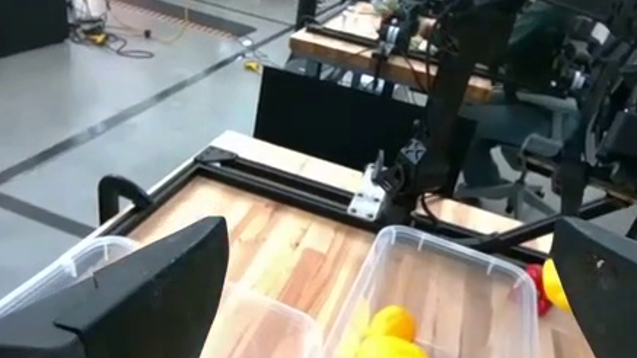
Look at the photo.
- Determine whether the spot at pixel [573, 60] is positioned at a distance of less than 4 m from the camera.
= yes
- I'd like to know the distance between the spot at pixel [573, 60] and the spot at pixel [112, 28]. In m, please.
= 3.79
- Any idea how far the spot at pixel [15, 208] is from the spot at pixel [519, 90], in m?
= 2.10
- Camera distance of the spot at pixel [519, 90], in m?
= 1.77
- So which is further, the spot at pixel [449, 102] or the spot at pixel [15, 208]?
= spot at pixel [15, 208]
